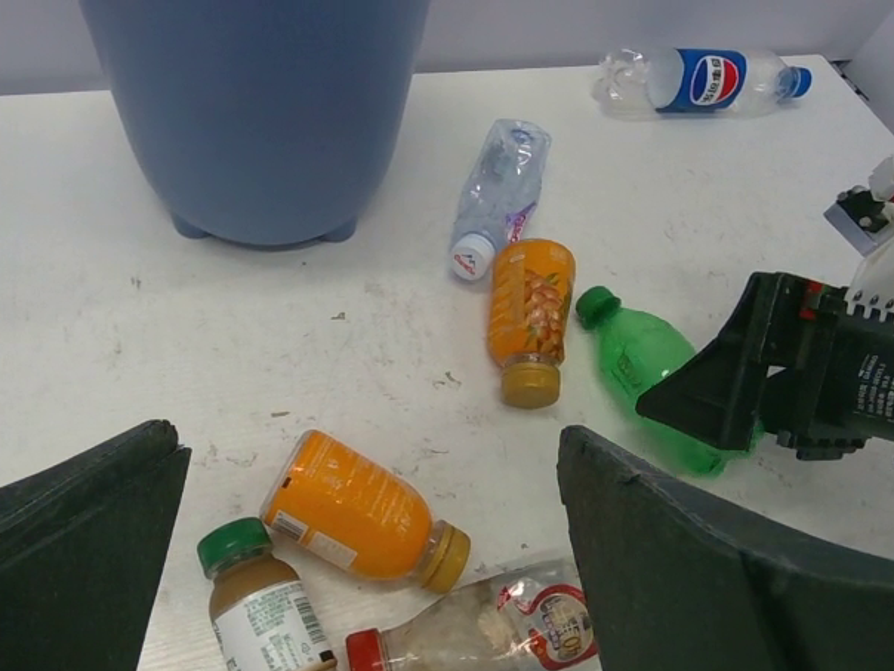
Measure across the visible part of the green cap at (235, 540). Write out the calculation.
Physical span ≈ 3.8 cm
Edge pixels: (200, 560), (263, 526)
Apparent span = √((263 - 200)² + (560 - 526)²) = 72 px
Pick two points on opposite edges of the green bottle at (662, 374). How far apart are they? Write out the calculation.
Physical span ≈ 6.1 cm
Edge pixels: (623, 405), (693, 350)
Apparent span = √((693 - 623)² + (405 - 350)²) = 89 px
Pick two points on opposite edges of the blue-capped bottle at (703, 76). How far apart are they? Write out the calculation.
Physical span ≈ 5.9 cm
Edge pixels: (703, 49), (703, 113)
Apparent span = 113 - 49 = 64 px
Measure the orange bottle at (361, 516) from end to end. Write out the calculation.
Physical span ≈ 11.7 cm
Edge pixels: (283, 471), (459, 574)
Apparent span = √((459 - 283)² + (574 - 471)²) = 204 px
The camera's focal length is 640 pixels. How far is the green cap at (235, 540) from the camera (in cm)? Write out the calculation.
Distance from the camera = focal length · physical span / apparent span = 640 · 3.8 / 72 = 33.8 cm
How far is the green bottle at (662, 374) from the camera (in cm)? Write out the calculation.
Distance from the camera = focal length · physical span / apparent span = 640 · 6.1 / 89 = 43.9 cm
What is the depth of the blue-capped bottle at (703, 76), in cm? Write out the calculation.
Distance from the camera = focal length · physical span / apparent span = 640 · 5.9 / 64 = 59.0 cm
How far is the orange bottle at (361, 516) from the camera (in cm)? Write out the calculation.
Distance from the camera = focal length · physical span / apparent span = 640 · 11.7 / 204 = 36.7 cm
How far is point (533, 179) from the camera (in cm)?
54.8
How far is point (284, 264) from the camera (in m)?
0.507
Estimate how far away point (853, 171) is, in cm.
65.4
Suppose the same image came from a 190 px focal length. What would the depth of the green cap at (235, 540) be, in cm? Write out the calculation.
Distance from the camera = focal length · physical span / apparent span = 190 · 3.8 / 72 = 10.0 cm
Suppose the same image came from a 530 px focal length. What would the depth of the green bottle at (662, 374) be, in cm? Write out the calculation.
Distance from the camera = focal length · physical span / apparent span = 530 · 6.1 / 89 = 36.3 cm
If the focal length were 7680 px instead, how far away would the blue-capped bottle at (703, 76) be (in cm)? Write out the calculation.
Distance from the camera = focal length · physical span / apparent span = 7680 · 5.9 / 64 = 708.0 cm
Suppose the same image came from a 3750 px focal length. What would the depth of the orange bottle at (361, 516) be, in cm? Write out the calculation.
Distance from the camera = focal length · physical span / apparent span = 3750 · 11.7 / 204 = 215.1 cm
